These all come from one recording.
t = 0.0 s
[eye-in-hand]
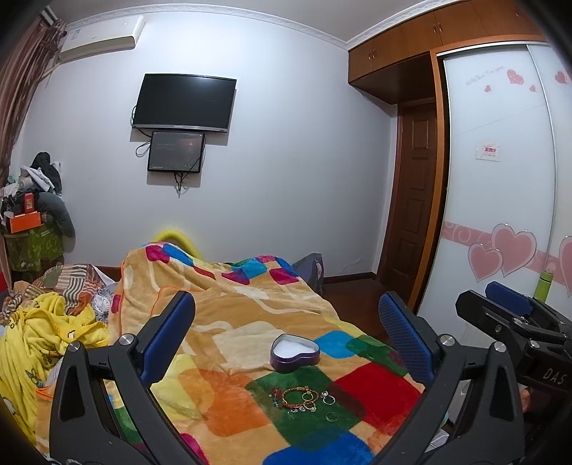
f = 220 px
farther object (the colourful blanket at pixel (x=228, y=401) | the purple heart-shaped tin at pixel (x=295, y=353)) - The purple heart-shaped tin.
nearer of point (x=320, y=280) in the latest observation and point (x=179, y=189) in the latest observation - Point (x=179, y=189) in the latest observation.
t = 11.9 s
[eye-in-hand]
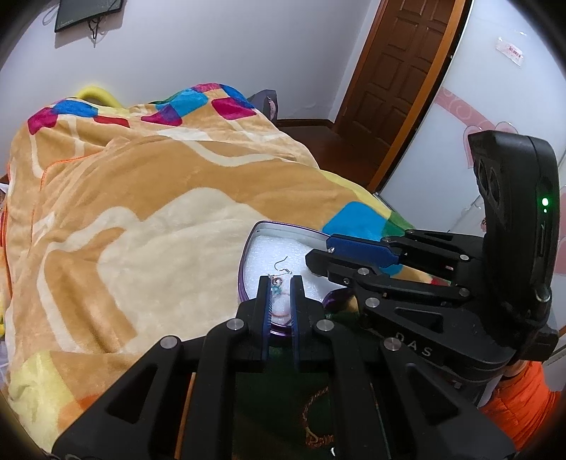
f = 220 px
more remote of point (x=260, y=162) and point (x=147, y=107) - Point (x=147, y=107).
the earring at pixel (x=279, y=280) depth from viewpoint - 0.16 m.
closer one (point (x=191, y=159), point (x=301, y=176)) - Point (x=191, y=159).
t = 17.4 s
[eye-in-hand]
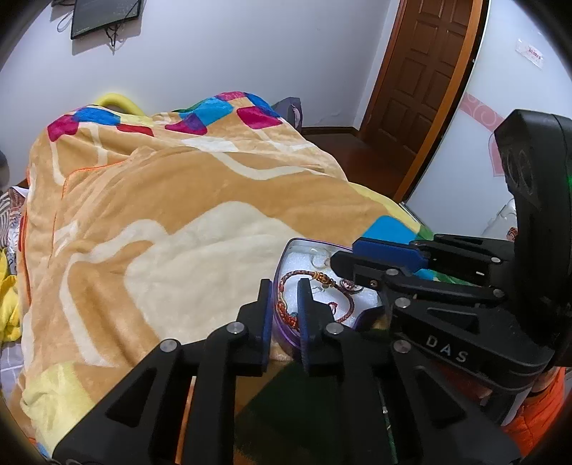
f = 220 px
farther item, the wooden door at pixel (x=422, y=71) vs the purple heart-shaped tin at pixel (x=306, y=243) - The wooden door.
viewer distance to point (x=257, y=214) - 0.24 m.
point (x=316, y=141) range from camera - 1.75 m.
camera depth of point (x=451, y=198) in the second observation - 0.85 m.
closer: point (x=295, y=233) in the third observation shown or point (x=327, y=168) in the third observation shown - Point (x=295, y=233) in the third observation shown.
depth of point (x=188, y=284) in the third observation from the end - 0.70 m.
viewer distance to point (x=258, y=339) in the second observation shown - 0.07 m.
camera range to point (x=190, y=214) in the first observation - 1.52 m.
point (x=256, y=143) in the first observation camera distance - 1.59 m.
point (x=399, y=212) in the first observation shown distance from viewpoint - 2.05 m.
